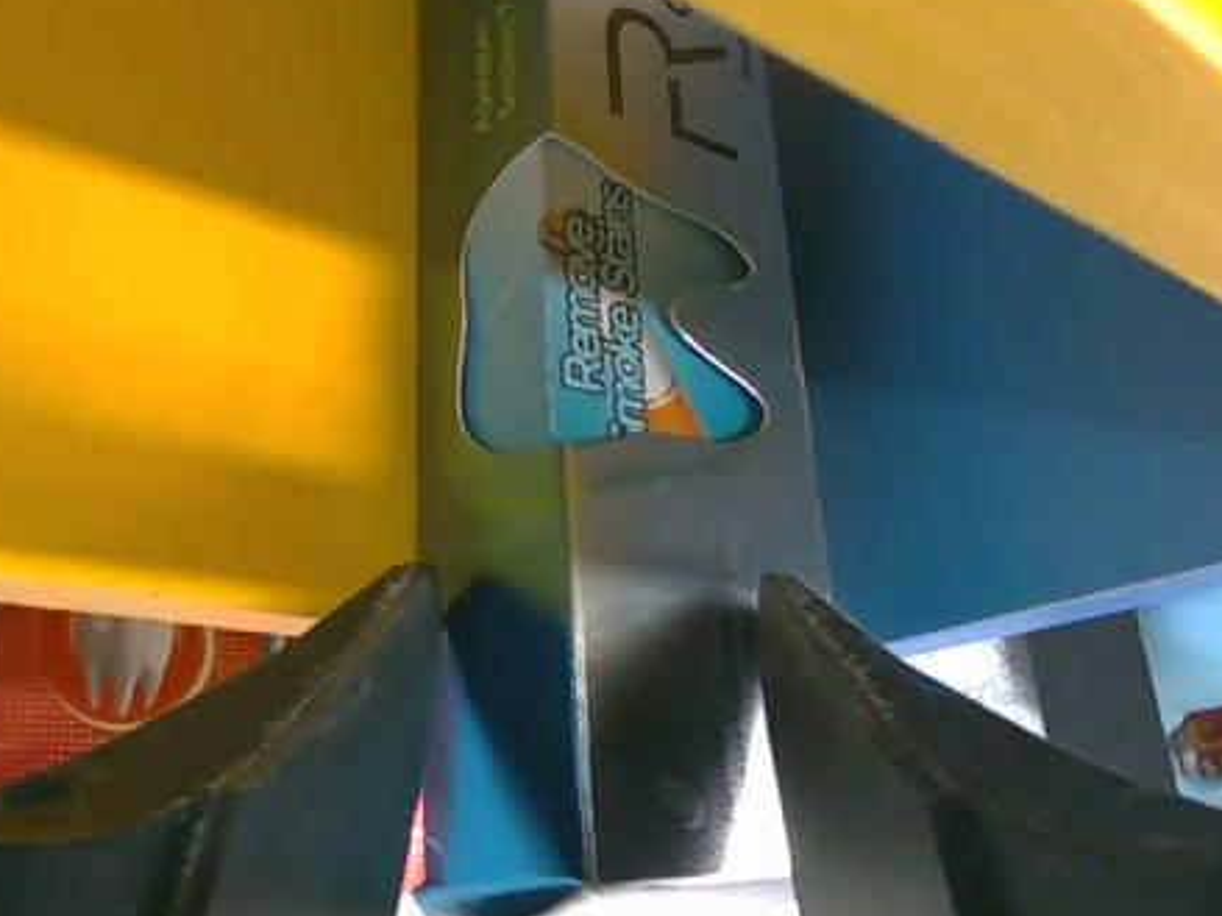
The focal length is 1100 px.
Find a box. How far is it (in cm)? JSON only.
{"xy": [616, 438], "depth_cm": 14.2}
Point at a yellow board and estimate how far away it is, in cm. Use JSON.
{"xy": [79, 37], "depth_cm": 16.0}
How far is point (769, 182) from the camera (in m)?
0.17
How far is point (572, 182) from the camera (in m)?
0.15
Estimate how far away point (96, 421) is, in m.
0.14
